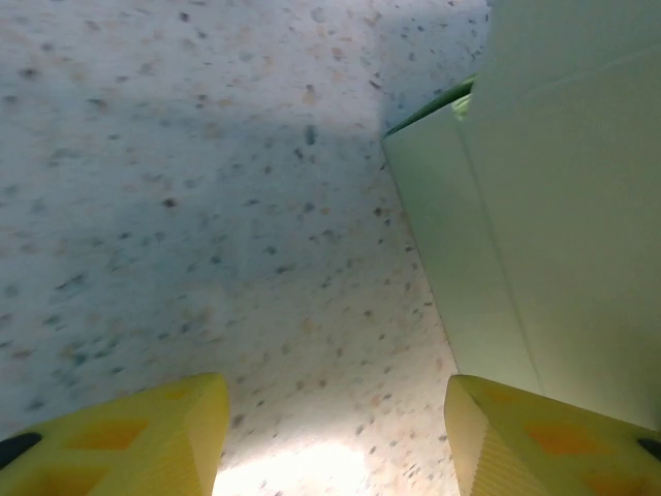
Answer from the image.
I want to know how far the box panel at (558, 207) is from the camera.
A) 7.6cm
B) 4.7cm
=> A
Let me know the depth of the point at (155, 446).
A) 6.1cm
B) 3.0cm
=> A
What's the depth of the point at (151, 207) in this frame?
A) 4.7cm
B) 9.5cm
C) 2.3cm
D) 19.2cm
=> B
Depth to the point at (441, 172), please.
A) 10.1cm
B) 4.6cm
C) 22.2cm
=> A
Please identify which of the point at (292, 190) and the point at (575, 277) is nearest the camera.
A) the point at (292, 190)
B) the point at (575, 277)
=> B
